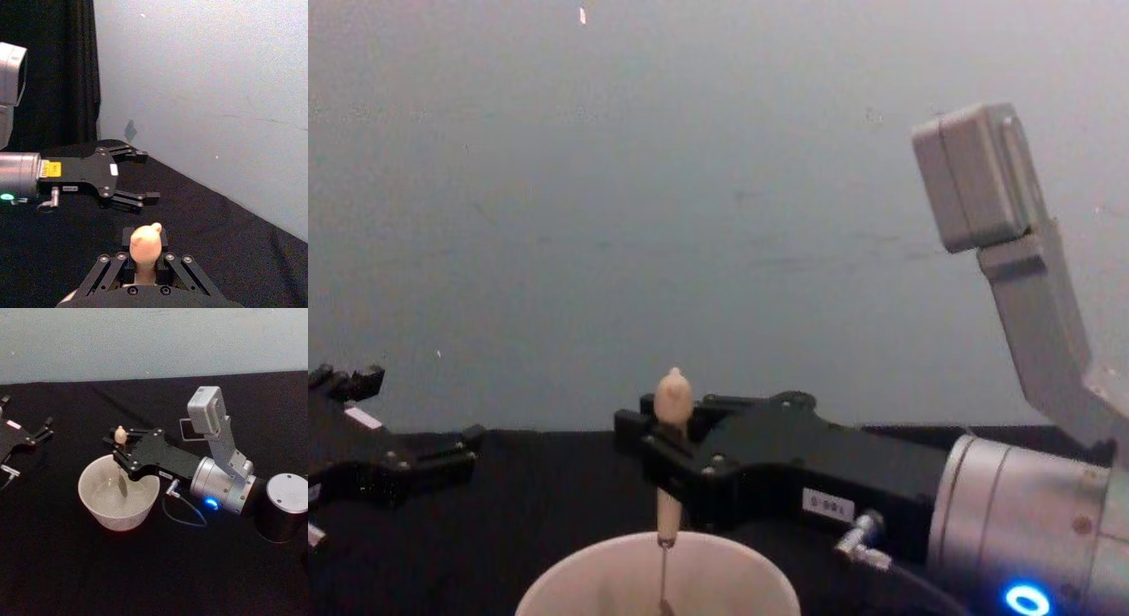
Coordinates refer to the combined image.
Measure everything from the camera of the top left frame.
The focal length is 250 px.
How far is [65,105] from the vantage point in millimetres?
894

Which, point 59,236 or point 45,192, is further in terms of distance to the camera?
point 59,236

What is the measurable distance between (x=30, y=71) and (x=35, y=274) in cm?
68.4

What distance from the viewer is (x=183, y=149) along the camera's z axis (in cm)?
62.6

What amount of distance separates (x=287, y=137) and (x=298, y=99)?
0.062m

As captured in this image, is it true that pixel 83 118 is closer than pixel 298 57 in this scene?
No

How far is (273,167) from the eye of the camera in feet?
1.500

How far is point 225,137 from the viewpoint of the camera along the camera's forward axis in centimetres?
52.2

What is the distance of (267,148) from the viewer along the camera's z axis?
0.459 metres

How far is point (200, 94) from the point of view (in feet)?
1.813

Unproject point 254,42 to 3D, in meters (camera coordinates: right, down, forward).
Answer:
(0.169, -0.188, 0.440)

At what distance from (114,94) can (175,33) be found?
32.7 cm

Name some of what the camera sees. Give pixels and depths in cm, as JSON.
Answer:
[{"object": "knob", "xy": [145, 242], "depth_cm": 13.5}]

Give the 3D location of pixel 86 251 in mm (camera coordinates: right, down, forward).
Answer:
(-101, 147, 372)

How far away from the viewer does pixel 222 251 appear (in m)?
0.393

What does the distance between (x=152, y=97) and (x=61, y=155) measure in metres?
0.304

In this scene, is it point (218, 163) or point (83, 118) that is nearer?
point (218, 163)

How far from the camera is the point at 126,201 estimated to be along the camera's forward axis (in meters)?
0.299
